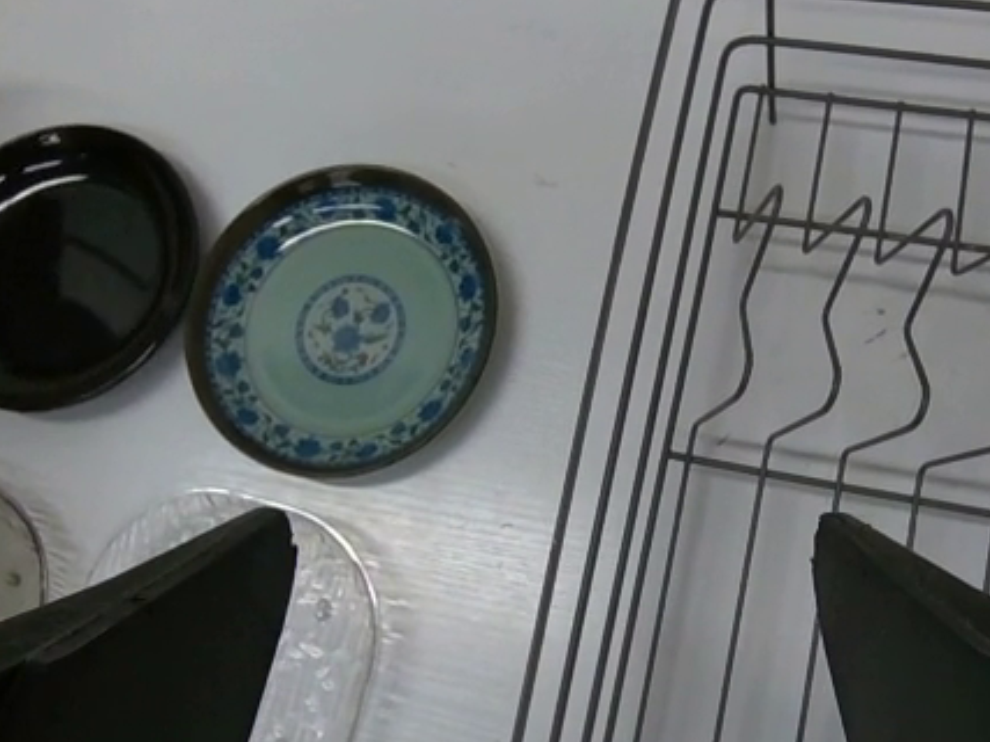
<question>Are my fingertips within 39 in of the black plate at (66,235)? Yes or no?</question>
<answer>yes</answer>
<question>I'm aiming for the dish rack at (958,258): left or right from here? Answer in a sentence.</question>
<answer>From the hand's current position, the dish rack at (958,258) is to the right.</answer>
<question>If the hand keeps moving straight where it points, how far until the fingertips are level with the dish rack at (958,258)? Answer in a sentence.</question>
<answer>Along where the gripper points, the separation between its tips and the dish rack at (958,258) is 23.1 cm.</answer>
